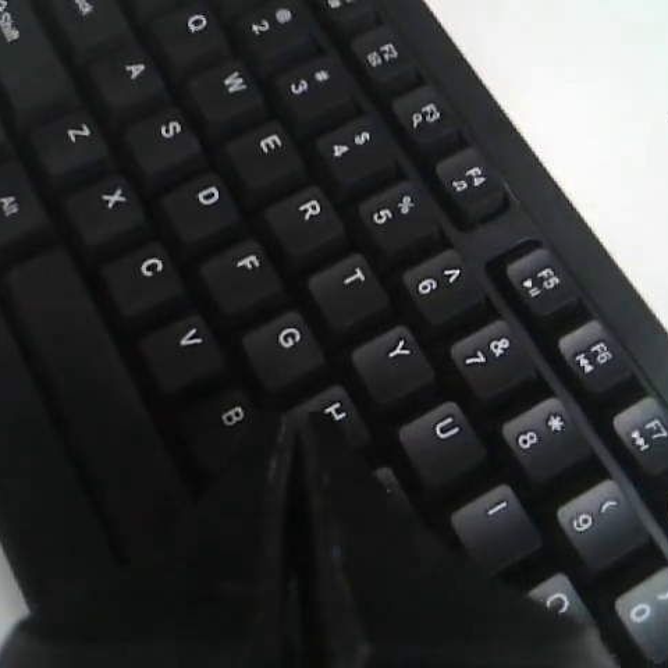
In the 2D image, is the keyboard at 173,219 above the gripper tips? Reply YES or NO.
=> YES.
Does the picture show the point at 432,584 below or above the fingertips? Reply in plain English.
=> In the picture, the point at 432,584 is below the fingertips.
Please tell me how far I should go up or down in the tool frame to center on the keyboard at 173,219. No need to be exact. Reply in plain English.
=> The gripper's vertical error to the keyboard at 173,219, expressed in its own frame, is 4 cm up.
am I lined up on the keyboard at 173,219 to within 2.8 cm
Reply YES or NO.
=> NO
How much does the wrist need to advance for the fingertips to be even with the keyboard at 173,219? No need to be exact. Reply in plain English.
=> The keyboard at 173,219 lies ahead of the gripper tips, along the gripper axis, by 5 cm.
